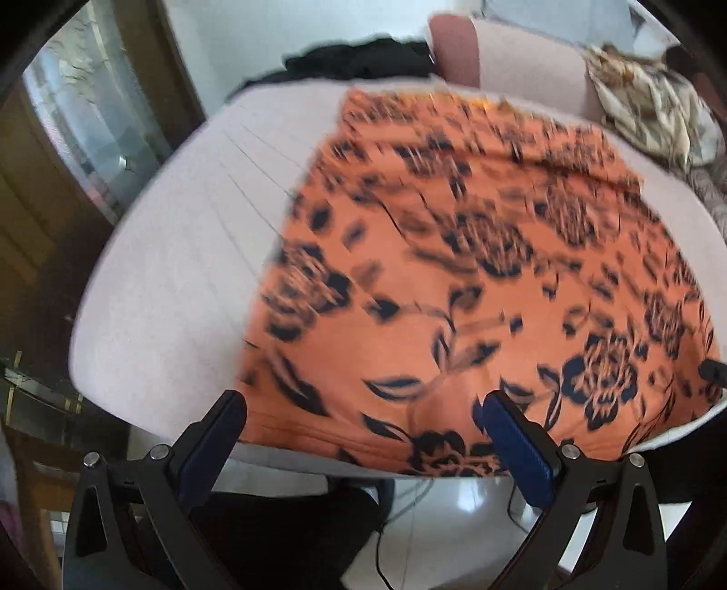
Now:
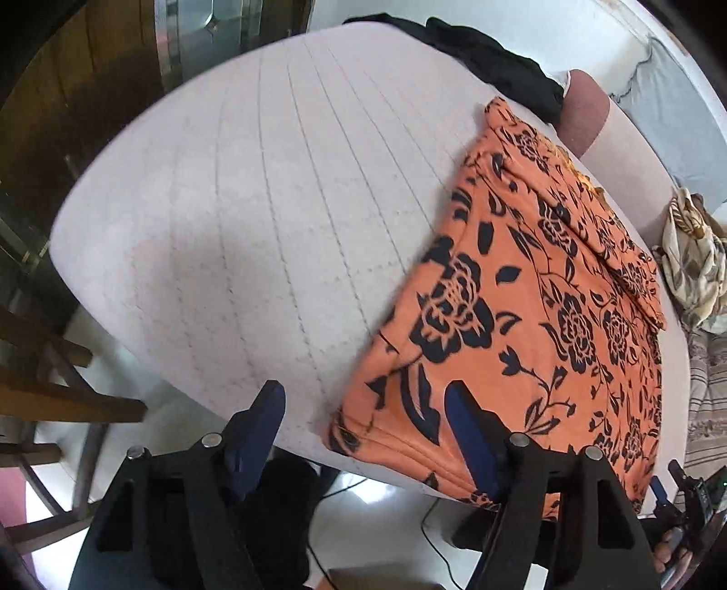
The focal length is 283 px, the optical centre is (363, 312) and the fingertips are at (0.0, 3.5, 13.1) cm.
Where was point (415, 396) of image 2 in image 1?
[285, 378]
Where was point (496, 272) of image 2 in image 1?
[341, 238]
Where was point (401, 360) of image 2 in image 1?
[263, 351]
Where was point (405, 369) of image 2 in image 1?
[269, 358]
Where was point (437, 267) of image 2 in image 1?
[274, 265]
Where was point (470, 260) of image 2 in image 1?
[306, 243]
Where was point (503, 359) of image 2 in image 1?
[371, 310]
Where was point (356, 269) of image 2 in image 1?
[225, 298]
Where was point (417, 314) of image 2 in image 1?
[264, 310]
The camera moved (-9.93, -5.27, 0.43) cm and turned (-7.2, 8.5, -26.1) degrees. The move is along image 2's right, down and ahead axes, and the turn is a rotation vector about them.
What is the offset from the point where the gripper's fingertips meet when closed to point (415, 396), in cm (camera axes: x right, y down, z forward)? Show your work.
Match in image 1: (285, 378)
Lens distortion: small
Corrected for the turn = (285, 378) rotated by (7.2, -8.5, 26.1) degrees = (226, 293)
Shift in x = 226 - 415 = -189 px
Pixels from centre = 226 - 363 = -137 px
Depth = (focal length * move right - pixels from centre * move ahead) / shift = (283 * (-9.93) - (-137) * 0.43) / (-189) = (-2810.19 - (-58.91)) / (-189) = -2751.28 / (-189) = 14.6 cm
Right of the camera ≈ 2.8 cm
Down from the camera ≈ 4.5 cm
Offset = (right, down, depth) - fingertips = (2.8, 4.5, 14.6) - (0.0, 3.5, 13.1) = (2.8, 1.0, 1.5) cm
Between the fingers? maybe
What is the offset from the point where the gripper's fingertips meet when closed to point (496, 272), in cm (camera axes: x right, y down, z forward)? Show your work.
Match in image 1: (341, 238)
Lens distortion: too large to triangulate
Depth ≈ 16.8 cm
Right of the camera ≈ 8.7 cm
Down from the camera ≈ -2.6 cm
Offset = (right, down, depth) - fingertips = (8.7, -2.6, 16.8) - (0.0, 3.5, 13.1) = (8.7, -6.1, 3.7) cm
Between the fingers? no
